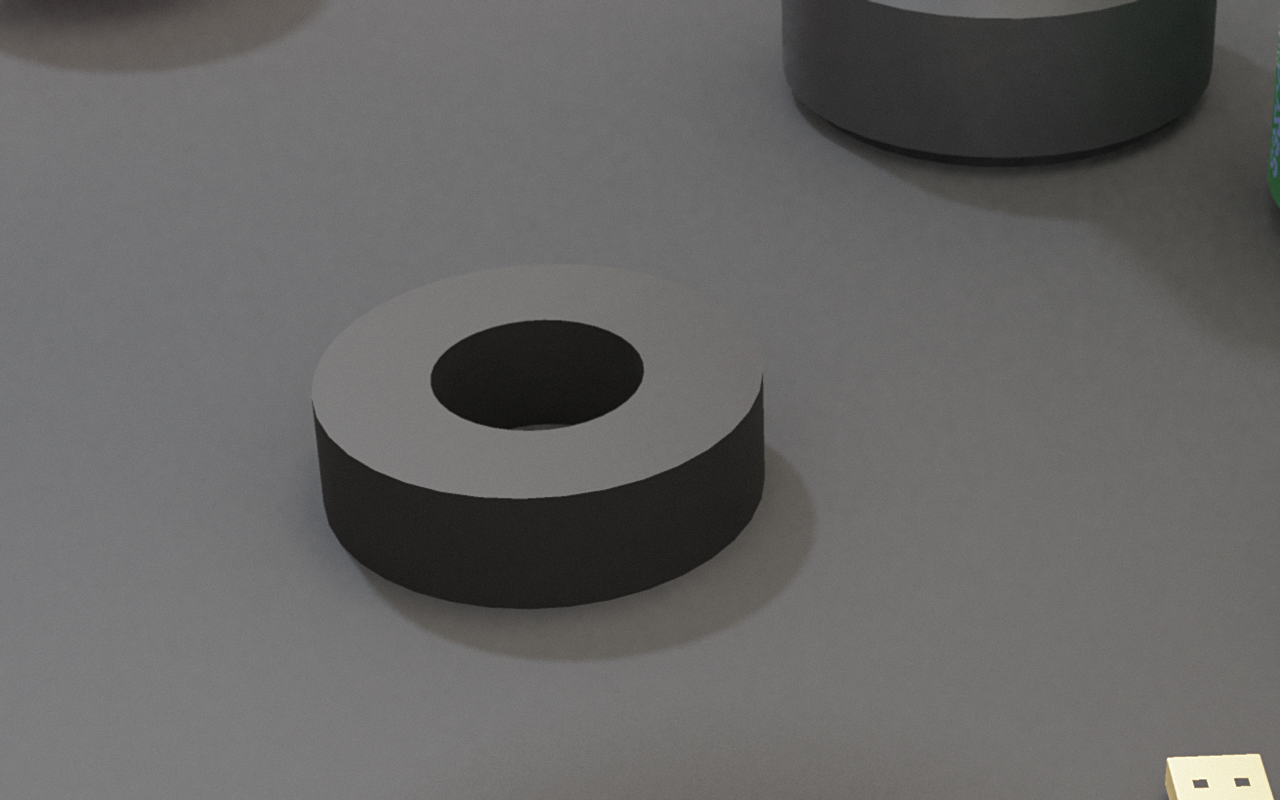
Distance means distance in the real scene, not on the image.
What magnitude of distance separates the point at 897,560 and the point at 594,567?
0.147 ft

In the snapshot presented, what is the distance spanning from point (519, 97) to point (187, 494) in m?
0.14

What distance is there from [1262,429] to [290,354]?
157 millimetres

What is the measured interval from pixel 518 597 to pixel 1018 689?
0.07 m

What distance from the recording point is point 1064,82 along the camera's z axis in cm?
52.6

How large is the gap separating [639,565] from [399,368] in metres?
0.05

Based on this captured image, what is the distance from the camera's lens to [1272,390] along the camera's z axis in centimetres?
47.1

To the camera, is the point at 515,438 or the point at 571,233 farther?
the point at 571,233

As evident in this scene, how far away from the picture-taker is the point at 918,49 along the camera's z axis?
1.727 ft

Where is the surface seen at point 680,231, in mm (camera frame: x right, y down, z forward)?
(7, -29, 523)

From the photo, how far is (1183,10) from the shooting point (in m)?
0.53

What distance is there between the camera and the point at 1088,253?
0.51 m

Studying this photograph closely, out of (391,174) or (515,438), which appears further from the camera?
(391,174)

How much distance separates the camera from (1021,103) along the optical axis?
52.7cm

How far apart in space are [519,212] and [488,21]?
8.2 centimetres

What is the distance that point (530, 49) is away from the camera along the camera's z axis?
0.59 meters

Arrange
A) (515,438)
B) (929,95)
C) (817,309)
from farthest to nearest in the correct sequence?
(929,95) > (817,309) > (515,438)

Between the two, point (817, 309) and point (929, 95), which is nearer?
point (817, 309)

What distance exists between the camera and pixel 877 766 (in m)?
0.40

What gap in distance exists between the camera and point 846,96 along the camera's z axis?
541 mm

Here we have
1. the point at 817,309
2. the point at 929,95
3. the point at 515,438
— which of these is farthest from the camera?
the point at 929,95

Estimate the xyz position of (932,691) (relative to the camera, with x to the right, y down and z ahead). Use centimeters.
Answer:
(4.0, 4.0, 40.8)

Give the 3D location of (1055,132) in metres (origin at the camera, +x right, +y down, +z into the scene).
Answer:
(0.074, -0.047, 0.531)
